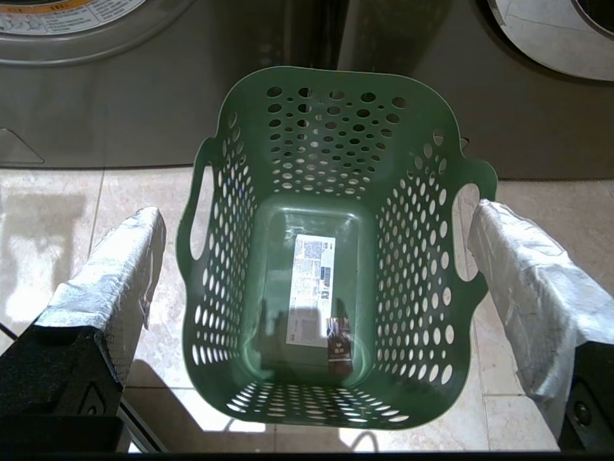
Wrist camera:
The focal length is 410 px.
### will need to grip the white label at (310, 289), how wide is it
7.2 centimeters

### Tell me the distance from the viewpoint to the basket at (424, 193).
53.1 centimeters

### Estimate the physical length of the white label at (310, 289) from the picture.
19.1 centimeters

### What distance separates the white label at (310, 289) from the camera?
72.1 centimeters

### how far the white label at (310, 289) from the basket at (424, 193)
27.7 centimeters

